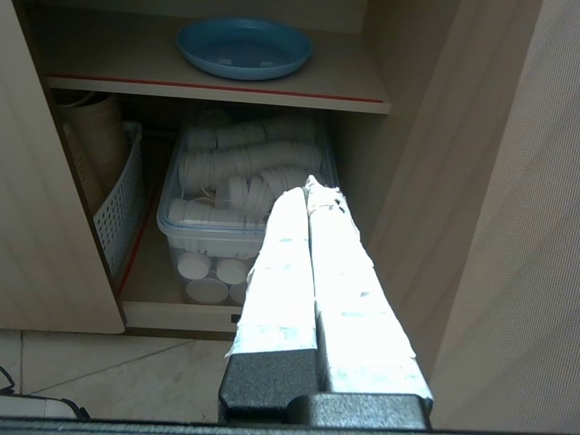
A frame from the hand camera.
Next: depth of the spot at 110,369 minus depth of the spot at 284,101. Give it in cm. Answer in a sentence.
The gap is 19.4 cm.
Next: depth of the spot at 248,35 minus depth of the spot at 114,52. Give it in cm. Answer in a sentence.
The gap is 9.2 cm.
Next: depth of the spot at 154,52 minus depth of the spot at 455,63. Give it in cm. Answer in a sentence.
The gap is 21.1 cm.
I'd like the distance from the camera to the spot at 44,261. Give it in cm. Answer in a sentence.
It's about 56.5 cm away.
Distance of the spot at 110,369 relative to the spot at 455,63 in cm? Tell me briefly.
Roughly 74.4 cm.
